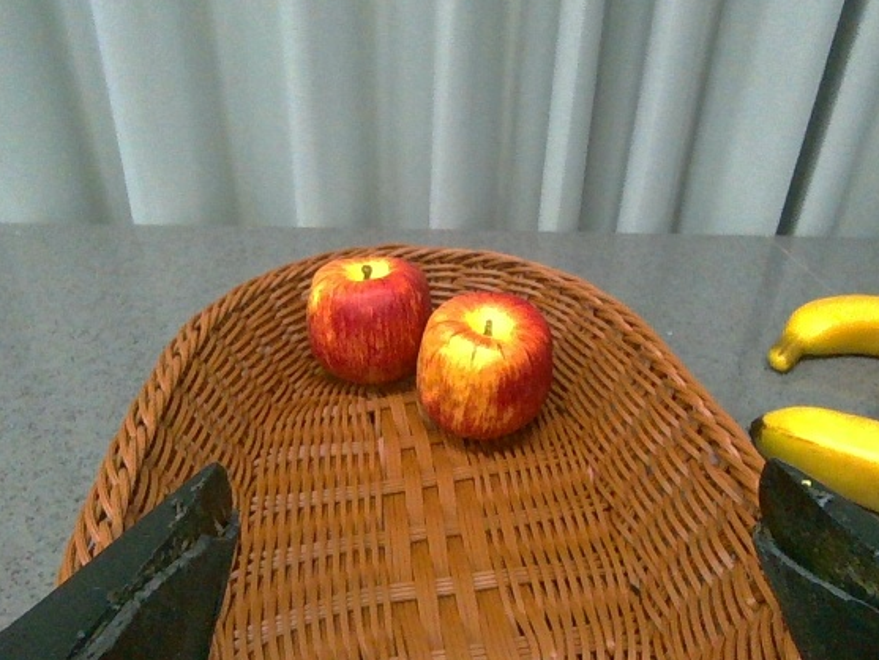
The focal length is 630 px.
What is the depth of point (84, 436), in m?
0.342
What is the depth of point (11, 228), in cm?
62.0
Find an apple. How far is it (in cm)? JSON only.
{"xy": [485, 360], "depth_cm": 28.7}
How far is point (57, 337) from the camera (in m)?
0.434
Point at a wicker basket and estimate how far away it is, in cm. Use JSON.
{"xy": [565, 561], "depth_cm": 25.9}
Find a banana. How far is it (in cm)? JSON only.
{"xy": [846, 324], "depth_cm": 41.2}
